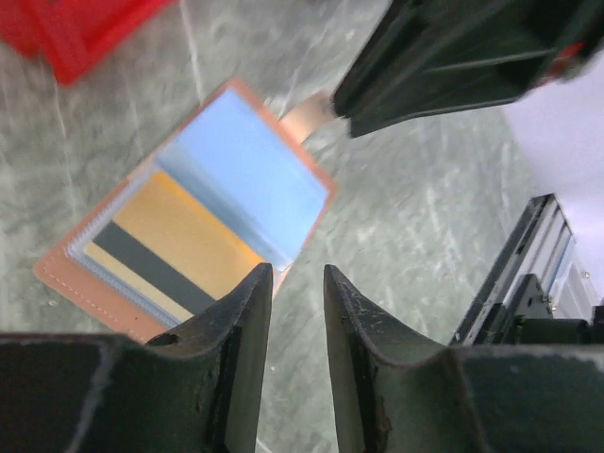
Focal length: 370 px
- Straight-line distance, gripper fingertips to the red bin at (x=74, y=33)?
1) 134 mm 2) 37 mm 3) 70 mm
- 1
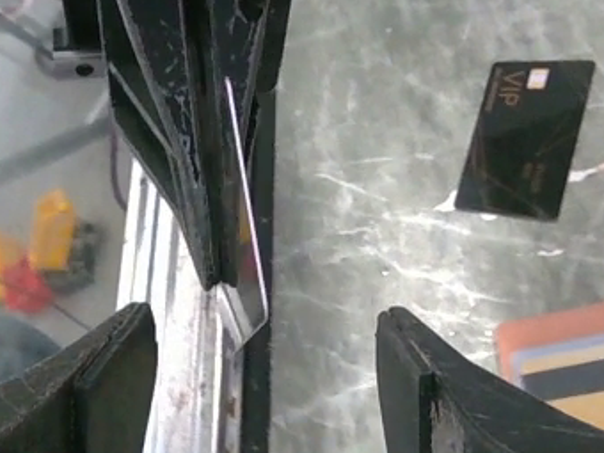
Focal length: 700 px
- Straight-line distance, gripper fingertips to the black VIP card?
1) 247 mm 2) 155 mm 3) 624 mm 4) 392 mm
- 1
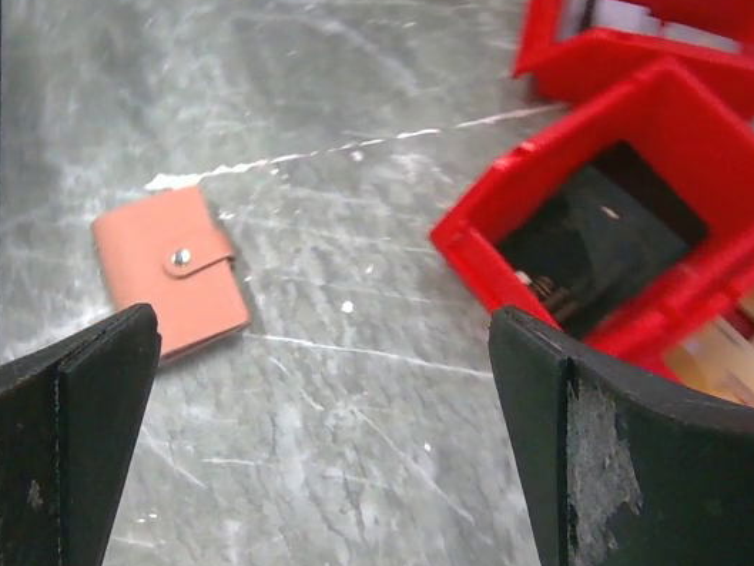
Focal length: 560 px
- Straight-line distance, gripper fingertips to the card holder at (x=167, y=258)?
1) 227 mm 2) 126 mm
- 1
